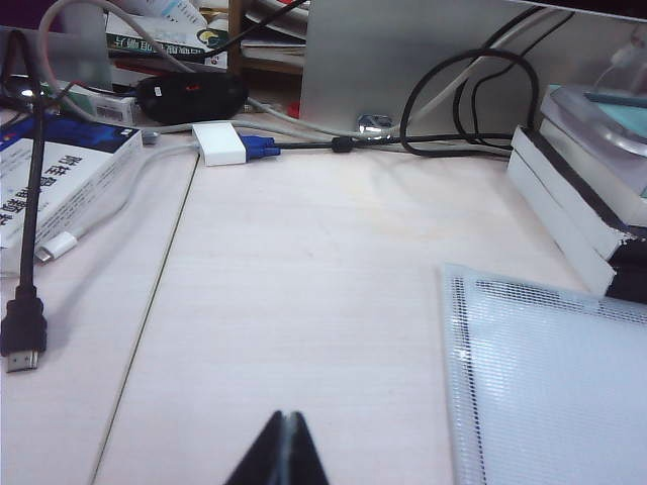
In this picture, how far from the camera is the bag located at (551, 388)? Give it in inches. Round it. 11
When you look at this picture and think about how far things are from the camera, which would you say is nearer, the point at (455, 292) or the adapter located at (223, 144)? point at (455, 292)
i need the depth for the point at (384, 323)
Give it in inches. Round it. 12
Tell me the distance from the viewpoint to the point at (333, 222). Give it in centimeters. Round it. 38
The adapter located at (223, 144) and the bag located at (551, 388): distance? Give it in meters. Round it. 0.33
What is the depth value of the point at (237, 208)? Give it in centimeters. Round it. 37
